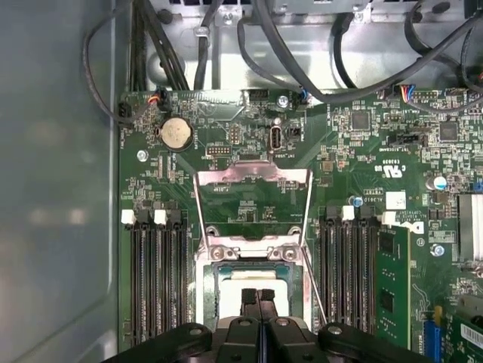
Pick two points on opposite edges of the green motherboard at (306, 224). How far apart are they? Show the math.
Actual span: about 21.7 cm
Endpoints: (121, 222), (459, 227)
Span in the image = sqrt((459 - 121)^2 + (227 - 222)^2) = 338 px
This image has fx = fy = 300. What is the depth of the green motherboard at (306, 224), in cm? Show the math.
Distance = focal length * actual span / span in the image = 300 * 21.7 / 338 = 19.3 cm
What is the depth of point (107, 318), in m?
0.19
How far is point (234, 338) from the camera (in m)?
0.10
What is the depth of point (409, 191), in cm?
19.6
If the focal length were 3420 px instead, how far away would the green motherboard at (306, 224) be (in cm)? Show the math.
Distance = focal length * actual span / span in the image = 3420 * 21.7 / 338 = 219.6 cm
